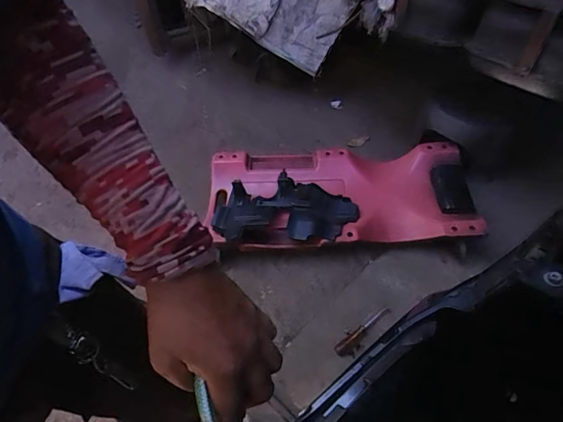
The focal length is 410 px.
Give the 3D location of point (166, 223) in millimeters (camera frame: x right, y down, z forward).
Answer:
(-84, 9, 294)

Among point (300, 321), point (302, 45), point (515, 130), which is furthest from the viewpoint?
point (302, 45)

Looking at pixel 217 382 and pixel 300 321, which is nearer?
pixel 217 382

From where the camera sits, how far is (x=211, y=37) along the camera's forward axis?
82.54 inches

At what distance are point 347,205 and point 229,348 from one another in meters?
1.133

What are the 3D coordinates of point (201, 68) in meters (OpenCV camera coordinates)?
(-0.433, -0.773, 2.194)

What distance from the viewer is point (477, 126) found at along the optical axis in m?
1.466

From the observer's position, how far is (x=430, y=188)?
4.611 ft

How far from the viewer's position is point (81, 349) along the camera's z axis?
1.428ft

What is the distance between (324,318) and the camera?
123.7 cm

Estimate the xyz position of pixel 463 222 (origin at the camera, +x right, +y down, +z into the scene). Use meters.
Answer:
(0.573, 0.036, 1.275)

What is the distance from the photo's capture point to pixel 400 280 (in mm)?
1269

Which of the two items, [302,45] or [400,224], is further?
[302,45]

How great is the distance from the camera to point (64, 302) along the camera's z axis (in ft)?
1.360

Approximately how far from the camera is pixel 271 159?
157.3cm

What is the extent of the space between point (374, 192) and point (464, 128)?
42.5 cm

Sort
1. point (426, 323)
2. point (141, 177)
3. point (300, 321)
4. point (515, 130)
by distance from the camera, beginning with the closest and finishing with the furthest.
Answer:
point (141, 177) → point (426, 323) → point (300, 321) → point (515, 130)

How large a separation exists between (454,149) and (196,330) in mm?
1425

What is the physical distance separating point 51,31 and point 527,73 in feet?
4.177

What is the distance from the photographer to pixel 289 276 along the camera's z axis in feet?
4.369

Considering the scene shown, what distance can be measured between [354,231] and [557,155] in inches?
27.09

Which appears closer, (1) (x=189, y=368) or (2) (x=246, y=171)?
(1) (x=189, y=368)

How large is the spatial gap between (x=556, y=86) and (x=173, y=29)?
6.152 feet
